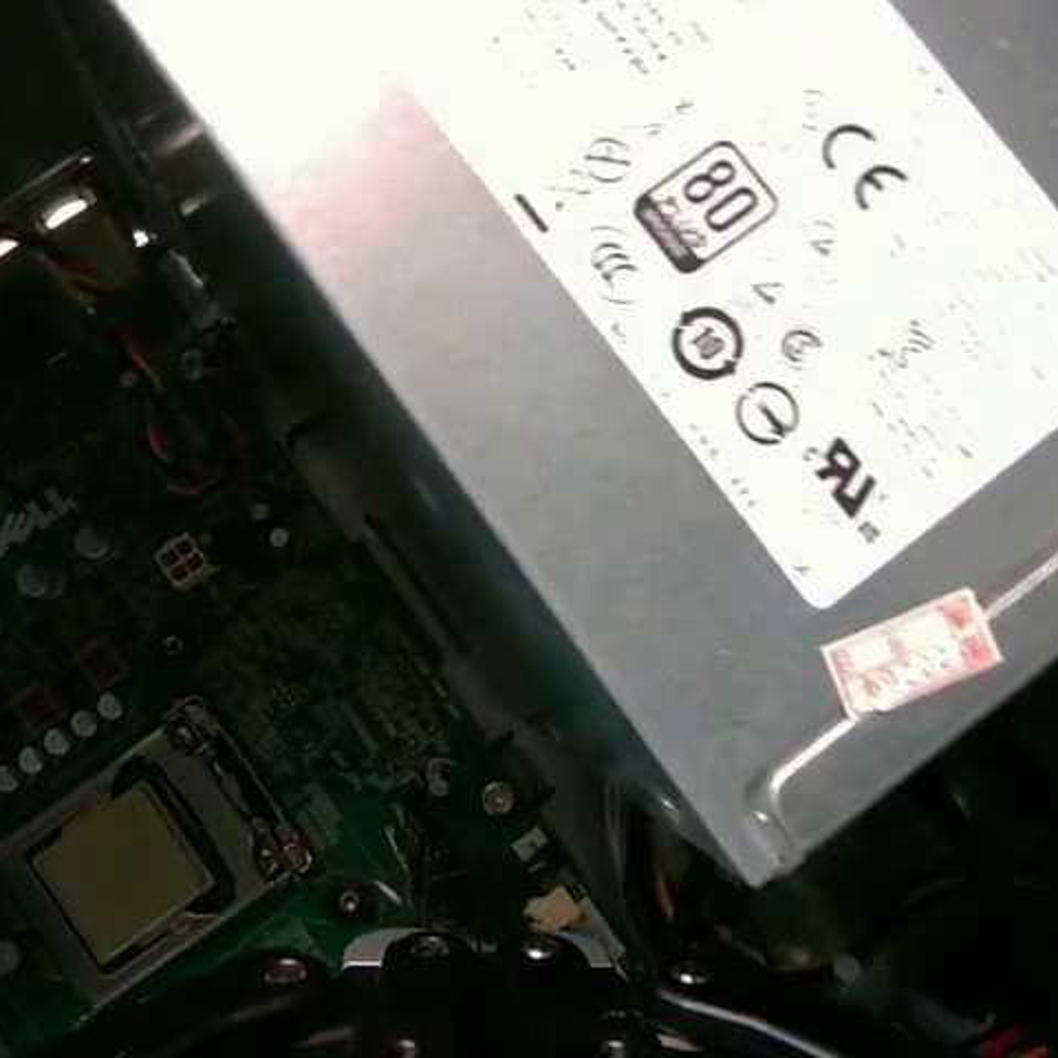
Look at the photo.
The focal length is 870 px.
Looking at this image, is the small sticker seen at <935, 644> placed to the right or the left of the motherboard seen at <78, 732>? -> Right
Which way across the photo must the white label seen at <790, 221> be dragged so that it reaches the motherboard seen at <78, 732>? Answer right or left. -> Left
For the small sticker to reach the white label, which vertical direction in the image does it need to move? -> Up
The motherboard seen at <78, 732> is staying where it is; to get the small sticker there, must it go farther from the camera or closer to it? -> Farther
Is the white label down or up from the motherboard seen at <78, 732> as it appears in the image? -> Up
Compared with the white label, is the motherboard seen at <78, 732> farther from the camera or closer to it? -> Farther
